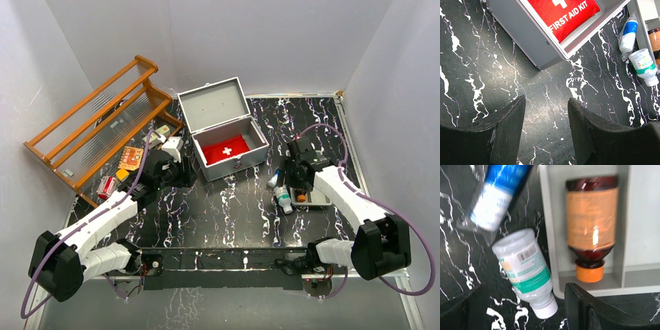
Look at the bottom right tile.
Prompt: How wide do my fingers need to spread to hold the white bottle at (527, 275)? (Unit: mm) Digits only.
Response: 41

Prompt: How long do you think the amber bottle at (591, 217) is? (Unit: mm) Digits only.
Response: 96

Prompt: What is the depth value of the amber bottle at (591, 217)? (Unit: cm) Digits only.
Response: 14.9

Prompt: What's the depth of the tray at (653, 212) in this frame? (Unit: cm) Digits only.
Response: 18.5

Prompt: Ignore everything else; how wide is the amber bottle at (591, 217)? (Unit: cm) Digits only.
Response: 4.1

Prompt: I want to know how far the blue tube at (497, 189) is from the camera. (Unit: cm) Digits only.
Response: 16.0

